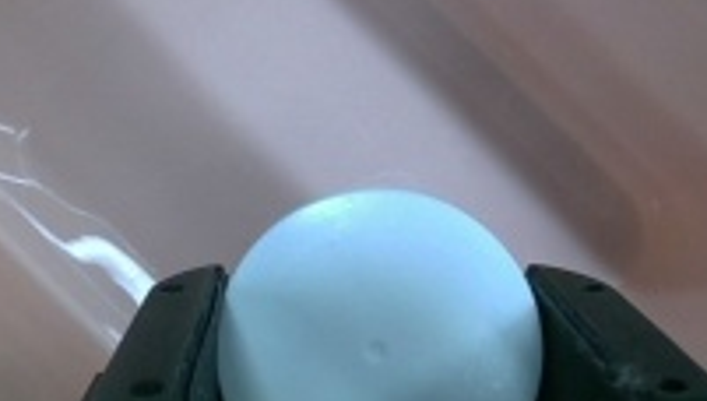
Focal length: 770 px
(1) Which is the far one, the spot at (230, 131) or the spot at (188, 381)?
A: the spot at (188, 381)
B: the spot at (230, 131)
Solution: B
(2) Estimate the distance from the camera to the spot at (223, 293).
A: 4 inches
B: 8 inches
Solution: A
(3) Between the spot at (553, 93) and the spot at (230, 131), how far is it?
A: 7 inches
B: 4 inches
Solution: B
